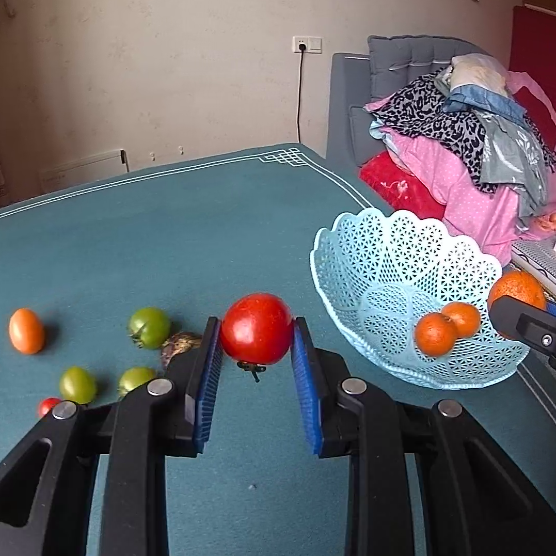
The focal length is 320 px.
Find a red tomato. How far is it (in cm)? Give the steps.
Location: (256, 330)
Endpoints: (221, 328), (292, 328)
Size in the image = 292 - 221 = 71 px
True size ~ 2.6 cm
Distance = focal length * true size / size in the image = 320 * 2.6 / 71 = 11.7 cm
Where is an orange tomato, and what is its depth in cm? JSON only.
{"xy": [26, 332], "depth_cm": 22.0}
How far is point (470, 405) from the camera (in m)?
0.20
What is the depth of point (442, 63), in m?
1.48
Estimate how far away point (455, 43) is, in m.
1.50
